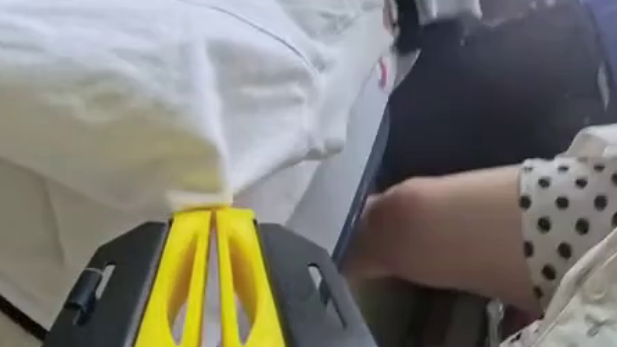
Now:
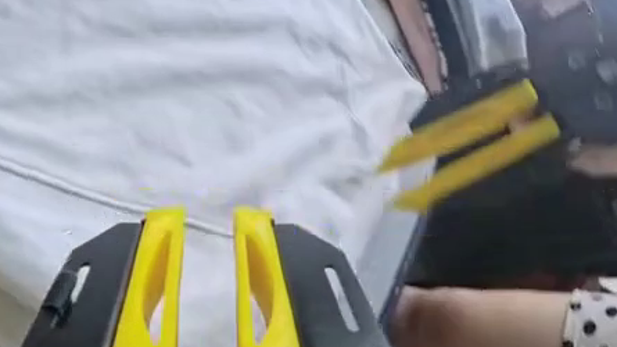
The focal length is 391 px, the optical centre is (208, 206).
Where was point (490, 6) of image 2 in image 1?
out of view
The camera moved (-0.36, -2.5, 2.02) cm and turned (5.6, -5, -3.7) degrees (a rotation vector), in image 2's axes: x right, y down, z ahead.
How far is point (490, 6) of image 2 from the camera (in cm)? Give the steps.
Same point in image 1: out of view, so can't triangulate
Depth by eye ≈ 50.6 cm
